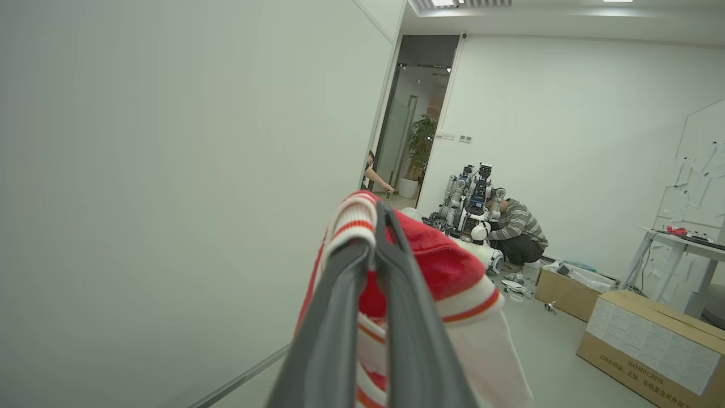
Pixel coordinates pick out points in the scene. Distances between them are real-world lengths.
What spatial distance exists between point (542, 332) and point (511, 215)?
114.3 cm

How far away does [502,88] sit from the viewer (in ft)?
11.191

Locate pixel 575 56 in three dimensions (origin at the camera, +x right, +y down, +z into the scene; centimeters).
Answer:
(241.5, -159.4, 302.2)

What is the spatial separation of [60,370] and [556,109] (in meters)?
4.082

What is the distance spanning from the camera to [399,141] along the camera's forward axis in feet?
14.880

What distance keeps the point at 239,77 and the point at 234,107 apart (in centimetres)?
6.1

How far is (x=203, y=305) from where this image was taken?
63.8 centimetres

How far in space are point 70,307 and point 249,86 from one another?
498 millimetres

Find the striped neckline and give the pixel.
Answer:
(354, 218)

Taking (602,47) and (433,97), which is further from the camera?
(433,97)

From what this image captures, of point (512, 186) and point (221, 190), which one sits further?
point (512, 186)

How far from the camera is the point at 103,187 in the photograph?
416mm

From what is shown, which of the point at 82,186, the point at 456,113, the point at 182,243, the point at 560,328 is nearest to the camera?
the point at 82,186

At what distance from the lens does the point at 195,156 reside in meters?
0.523

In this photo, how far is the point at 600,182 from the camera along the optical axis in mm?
2942

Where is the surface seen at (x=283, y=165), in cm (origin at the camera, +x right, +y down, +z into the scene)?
(-20.6, -8.1, 72.3)

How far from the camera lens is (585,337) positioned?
59.26 inches

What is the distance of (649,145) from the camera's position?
107.07 inches
